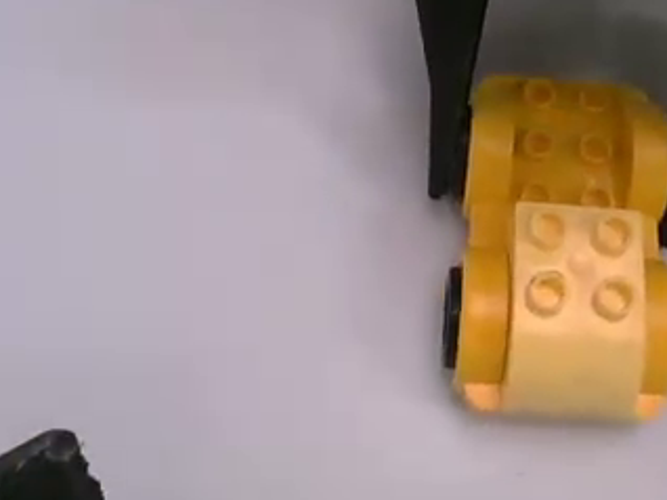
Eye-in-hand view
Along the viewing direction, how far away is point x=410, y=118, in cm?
Approximately 25.2 cm
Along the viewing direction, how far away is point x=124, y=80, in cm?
Approximately 26.3 cm
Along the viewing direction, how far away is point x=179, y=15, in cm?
Approximately 27.0 cm
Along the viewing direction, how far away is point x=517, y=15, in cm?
Approximately 26.2 cm
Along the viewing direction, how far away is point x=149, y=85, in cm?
Approximately 26.2 cm
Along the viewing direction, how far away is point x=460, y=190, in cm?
Approximately 23.7 cm
